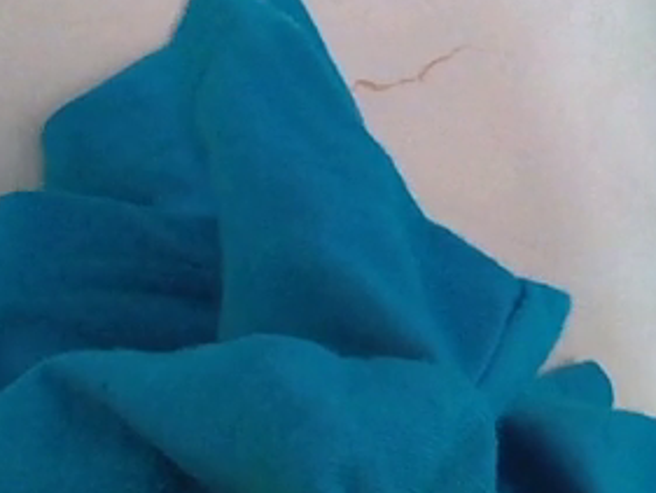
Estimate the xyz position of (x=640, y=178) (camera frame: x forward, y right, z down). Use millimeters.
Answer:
(357, 122, -26)

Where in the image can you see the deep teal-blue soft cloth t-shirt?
(257, 323)

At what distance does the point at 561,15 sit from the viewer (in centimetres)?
33.4

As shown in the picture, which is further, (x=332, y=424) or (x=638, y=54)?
(x=638, y=54)

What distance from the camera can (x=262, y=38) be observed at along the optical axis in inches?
8.55

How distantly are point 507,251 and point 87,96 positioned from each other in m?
0.15

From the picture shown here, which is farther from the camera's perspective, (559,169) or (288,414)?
(559,169)

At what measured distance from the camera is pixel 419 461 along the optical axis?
0.09 metres

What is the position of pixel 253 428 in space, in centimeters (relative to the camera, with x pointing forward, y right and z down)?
(9.2, -0.7, 1.8)

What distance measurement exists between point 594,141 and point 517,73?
0.05 metres

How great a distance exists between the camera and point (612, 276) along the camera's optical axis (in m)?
0.34

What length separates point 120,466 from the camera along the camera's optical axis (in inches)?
4.33

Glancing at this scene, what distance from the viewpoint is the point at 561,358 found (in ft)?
1.03

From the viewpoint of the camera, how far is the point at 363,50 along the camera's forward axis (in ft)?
0.88

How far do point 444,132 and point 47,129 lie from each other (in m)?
0.13

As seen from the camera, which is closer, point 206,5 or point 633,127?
point 206,5

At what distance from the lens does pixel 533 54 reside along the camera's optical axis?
0.32 meters

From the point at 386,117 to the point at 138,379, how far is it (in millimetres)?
178
